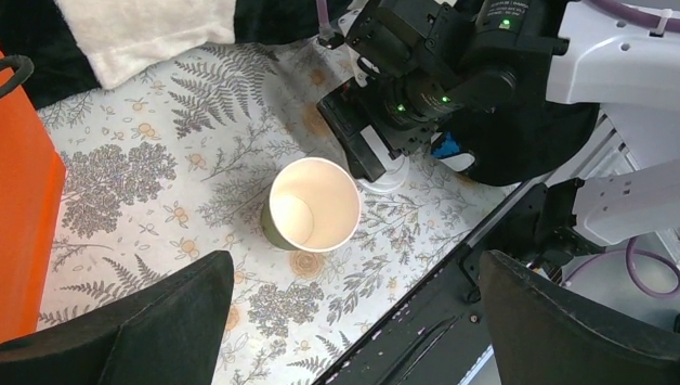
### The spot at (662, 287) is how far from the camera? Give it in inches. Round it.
Somewhere near 29 inches.

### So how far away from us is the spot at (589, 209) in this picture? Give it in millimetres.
Roughly 475 millimetres from the viewpoint.

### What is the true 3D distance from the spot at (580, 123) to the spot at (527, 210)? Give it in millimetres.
~184 millimetres

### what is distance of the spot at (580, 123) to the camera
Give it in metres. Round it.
That's 0.71 metres.

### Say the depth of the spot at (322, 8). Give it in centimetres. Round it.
I'd say 45 centimetres.

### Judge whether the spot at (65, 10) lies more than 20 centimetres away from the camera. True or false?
True

